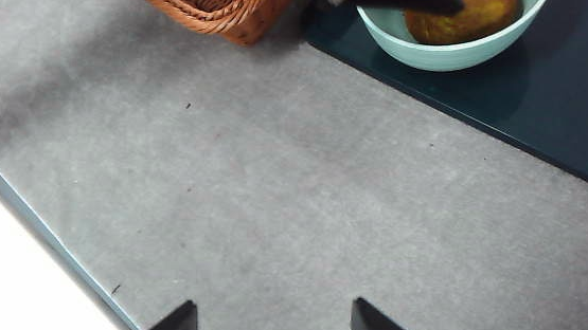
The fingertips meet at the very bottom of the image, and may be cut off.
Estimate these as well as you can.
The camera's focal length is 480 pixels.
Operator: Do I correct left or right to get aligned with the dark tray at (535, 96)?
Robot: right
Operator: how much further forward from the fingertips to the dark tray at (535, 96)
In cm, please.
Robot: 21.1
